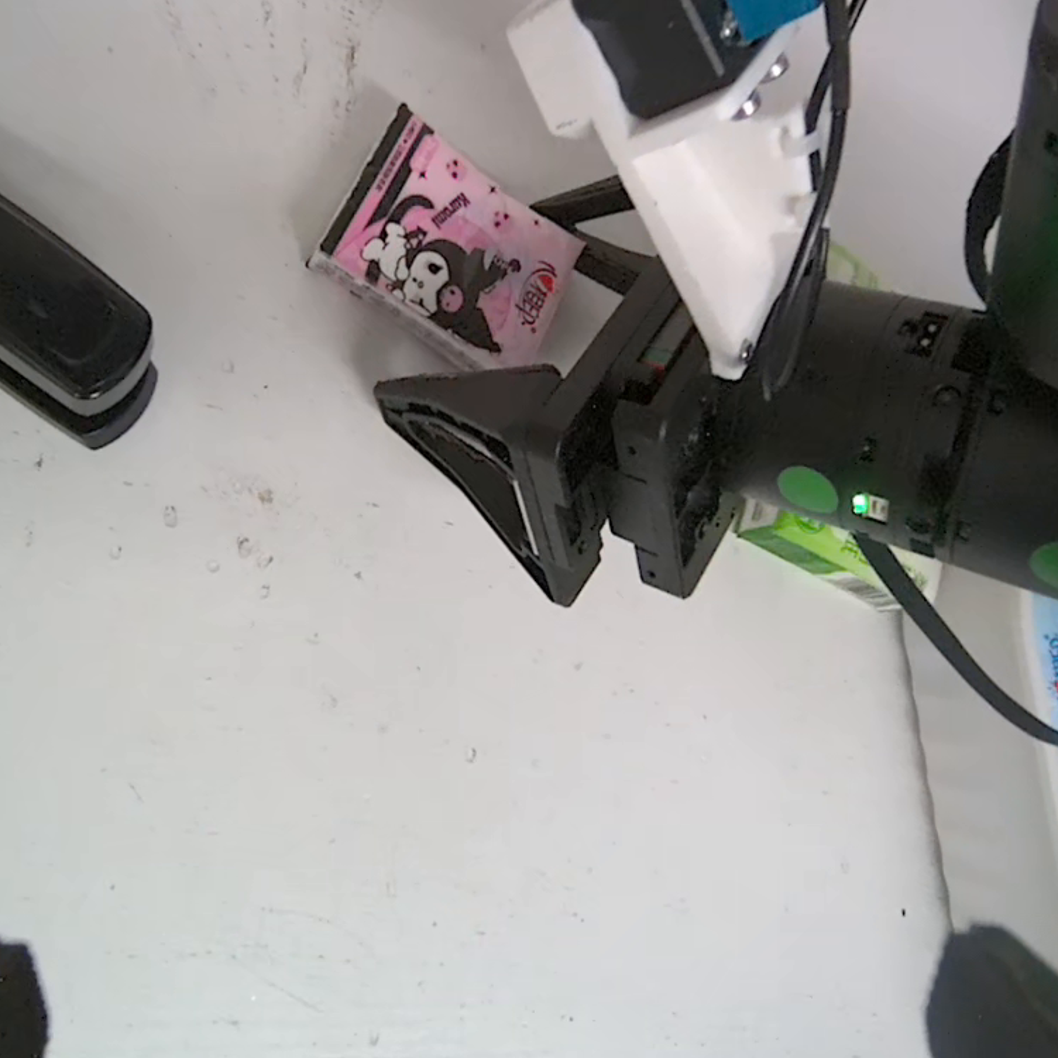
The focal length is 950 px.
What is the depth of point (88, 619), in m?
0.26
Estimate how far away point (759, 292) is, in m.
0.21
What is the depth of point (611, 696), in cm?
32.1
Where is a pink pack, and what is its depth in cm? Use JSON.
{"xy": [439, 248], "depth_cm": 30.4}
